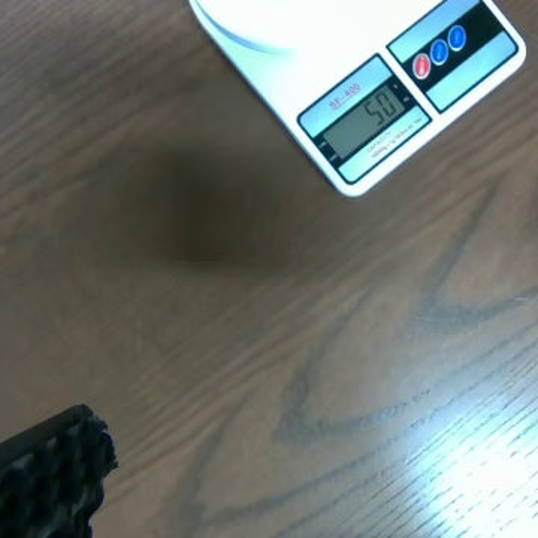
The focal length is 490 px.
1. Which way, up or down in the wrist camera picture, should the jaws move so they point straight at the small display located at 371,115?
Up
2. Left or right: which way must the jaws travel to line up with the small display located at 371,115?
Right
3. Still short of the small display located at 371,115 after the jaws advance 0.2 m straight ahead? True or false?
True
